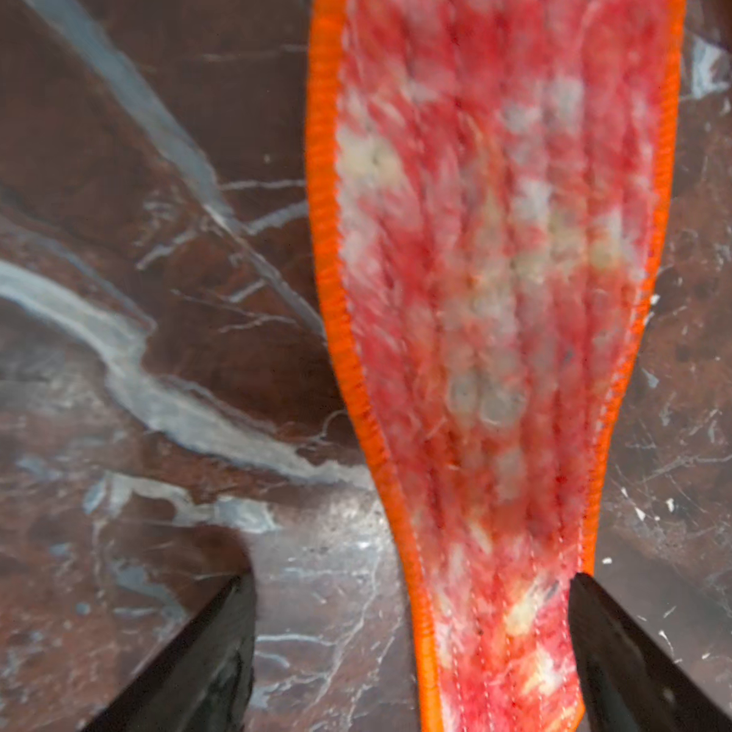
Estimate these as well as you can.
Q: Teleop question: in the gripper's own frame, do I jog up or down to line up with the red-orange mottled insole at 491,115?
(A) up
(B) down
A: A
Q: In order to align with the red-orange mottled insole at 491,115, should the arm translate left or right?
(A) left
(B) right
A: B
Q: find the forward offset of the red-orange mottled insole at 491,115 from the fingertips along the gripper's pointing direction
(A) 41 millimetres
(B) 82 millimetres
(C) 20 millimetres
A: C
